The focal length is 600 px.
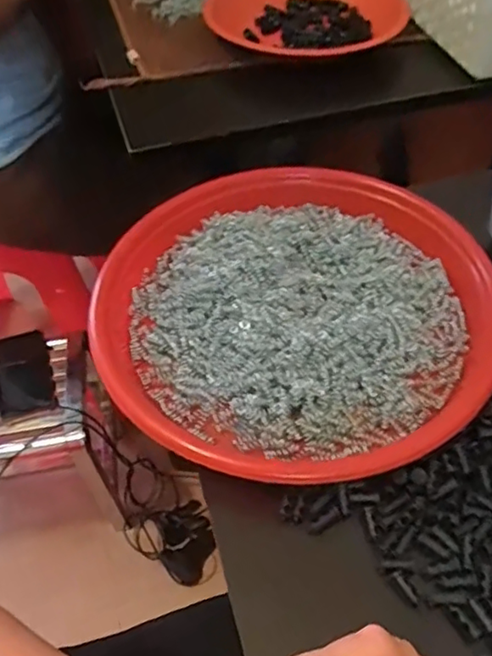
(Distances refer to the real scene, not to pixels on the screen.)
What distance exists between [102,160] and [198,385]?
1.938 ft

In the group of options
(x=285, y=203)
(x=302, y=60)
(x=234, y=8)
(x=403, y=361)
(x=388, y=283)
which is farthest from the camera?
(x=234, y=8)

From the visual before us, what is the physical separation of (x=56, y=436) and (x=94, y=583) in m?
0.397

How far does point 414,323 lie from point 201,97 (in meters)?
0.364

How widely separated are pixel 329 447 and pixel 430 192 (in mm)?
236

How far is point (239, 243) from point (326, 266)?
5.9 centimetres

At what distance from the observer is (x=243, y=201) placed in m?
0.432

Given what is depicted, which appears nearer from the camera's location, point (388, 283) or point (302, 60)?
point (388, 283)

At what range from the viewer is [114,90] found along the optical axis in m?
0.579

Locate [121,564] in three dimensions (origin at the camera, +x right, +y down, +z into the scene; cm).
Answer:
(-22.7, 43.4, 107.8)

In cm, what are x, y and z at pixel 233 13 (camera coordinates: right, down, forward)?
(-1.1, -31.6, 62.7)

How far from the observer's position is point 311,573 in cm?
28.7

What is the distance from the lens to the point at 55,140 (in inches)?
32.29

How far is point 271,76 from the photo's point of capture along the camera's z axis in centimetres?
59.7

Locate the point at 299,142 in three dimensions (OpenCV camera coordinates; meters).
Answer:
(0.051, -0.172, 0.566)

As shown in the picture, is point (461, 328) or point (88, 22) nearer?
point (461, 328)

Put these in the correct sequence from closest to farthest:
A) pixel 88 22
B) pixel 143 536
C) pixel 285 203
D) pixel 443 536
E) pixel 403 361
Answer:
pixel 443 536 → pixel 403 361 → pixel 285 203 → pixel 88 22 → pixel 143 536

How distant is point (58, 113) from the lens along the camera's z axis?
0.885 metres

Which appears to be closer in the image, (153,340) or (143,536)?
(153,340)

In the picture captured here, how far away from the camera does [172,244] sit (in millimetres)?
410

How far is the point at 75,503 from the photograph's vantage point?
1.083 meters

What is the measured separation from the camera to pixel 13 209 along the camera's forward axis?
0.854 metres

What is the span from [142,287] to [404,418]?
18.5 centimetres
